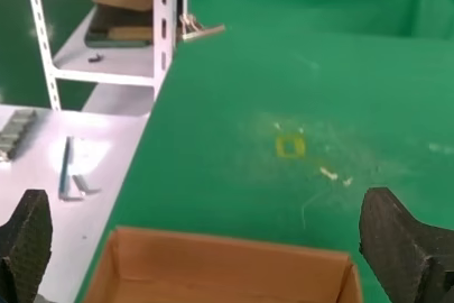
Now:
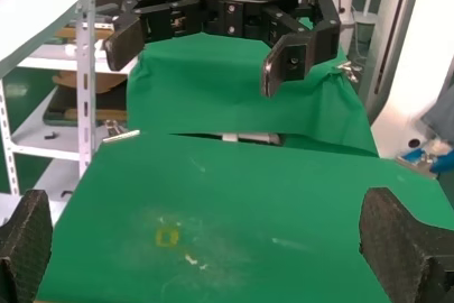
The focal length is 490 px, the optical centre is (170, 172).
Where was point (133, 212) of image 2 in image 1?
[240, 118]
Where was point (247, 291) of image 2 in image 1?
[415, 212]
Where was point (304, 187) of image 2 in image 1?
[452, 83]
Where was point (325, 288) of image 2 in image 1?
out of view
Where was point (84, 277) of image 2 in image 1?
[193, 199]
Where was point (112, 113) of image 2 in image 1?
hidden
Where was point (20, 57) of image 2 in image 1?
out of view
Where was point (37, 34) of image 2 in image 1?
out of view
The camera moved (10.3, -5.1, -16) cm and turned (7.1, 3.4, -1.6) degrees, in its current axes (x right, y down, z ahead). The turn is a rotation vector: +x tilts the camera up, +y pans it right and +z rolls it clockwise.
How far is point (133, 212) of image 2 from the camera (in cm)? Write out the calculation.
Same point in image 1: (240, 118)
Lens distortion: small
Without the rotation = (240, 118) rotated by (-7.1, -3.4, 1.6) degrees = (211, 181)
Disparity in x = 211 - 133 = 78 px
Pixels from centre = 211 - 170 = 41 px
Depth = (focal length * move right - pixels from centre * move ahead) / disparity = (490 * 10.3 - 41 * (-16)) / 78 = (5047 - (-656)) / 78 = 5703 / 78 = 73.1 cm
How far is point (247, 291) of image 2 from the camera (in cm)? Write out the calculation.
Same point in image 1: (415, 212)
Lens distortion: small
Without the rotation = (415, 212) rotated by (-7.1, -3.4, 1.6) degrees = (382, 279)
Disparity in x = 382 - 247 = 135 px
Pixels from centre = 382 - 170 = 212 px
Depth = (focal length * move right - pixels from centre * move ahead) / disparity = (490 * 10.3 - 212 * (-16)) / 135 = (5047 - (-3392)) / 135 = 8439 / 135 = 62.5 cm
